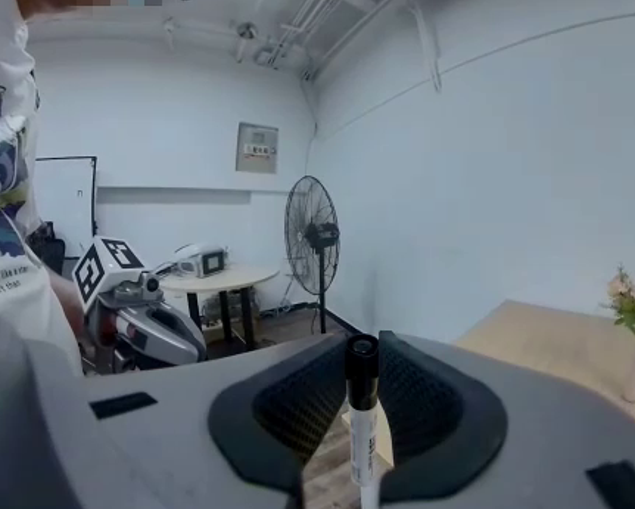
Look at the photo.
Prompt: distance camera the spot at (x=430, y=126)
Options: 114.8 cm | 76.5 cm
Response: 114.8 cm

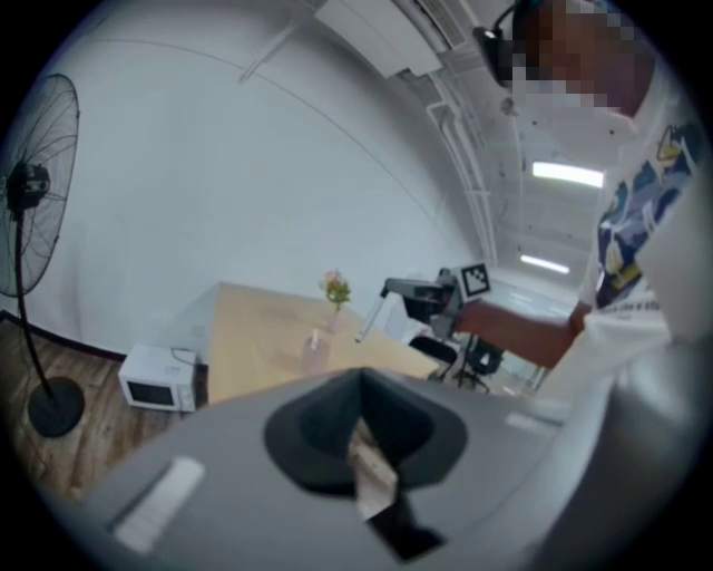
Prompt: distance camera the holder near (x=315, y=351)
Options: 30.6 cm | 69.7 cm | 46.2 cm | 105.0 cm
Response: 46.2 cm

